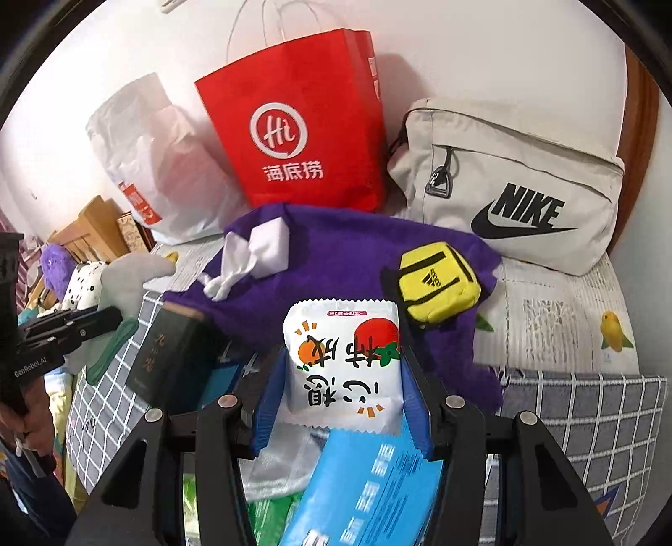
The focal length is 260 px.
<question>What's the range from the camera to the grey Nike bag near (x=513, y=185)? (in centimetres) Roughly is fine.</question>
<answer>roughly 23 centimetres</answer>
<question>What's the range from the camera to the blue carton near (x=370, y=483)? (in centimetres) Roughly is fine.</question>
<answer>roughly 13 centimetres</answer>
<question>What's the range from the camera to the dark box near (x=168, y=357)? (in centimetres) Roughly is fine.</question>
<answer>roughly 22 centimetres</answer>
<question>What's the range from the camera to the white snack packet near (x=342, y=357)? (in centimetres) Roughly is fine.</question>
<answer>roughly 11 centimetres</answer>
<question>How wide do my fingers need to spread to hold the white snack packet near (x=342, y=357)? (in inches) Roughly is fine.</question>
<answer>roughly 2 inches</answer>
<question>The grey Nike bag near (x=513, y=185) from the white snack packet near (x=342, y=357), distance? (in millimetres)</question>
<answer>roughly 268 millimetres</answer>
